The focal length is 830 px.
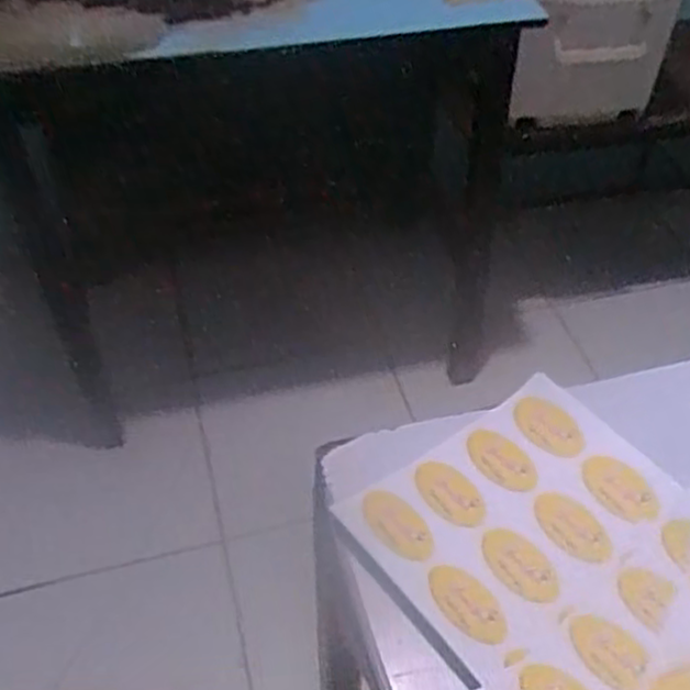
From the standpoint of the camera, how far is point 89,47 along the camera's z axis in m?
1.13

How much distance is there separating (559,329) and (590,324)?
7.5 cm

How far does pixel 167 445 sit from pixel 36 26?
79.0 centimetres

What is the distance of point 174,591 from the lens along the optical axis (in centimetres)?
144.0

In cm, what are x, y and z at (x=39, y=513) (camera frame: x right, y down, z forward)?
(-58.8, 32.6, 162.3)

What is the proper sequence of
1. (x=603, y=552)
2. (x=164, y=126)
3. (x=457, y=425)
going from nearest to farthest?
(x=603, y=552), (x=457, y=425), (x=164, y=126)

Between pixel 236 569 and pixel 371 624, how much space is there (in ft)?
3.14

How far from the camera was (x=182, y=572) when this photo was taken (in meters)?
1.45

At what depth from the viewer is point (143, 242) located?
1639 mm

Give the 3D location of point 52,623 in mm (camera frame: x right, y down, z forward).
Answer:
(-498, 476, 1428)

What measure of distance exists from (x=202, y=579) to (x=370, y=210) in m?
0.73

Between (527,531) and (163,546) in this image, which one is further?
(163,546)

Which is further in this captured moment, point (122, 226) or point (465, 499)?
point (122, 226)

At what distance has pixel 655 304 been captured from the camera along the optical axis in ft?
6.47

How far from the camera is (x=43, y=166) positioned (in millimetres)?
1519

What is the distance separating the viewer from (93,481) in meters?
1.64

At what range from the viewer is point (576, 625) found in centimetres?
51.0

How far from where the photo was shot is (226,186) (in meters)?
1.49

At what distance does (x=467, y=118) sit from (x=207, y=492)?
806 millimetres

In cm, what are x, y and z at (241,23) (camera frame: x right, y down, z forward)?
(-13.8, -43.1, 113.5)

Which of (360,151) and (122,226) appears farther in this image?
(122,226)

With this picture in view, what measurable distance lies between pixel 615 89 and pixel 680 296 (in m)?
0.68

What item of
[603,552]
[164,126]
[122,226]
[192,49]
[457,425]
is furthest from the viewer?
[122,226]
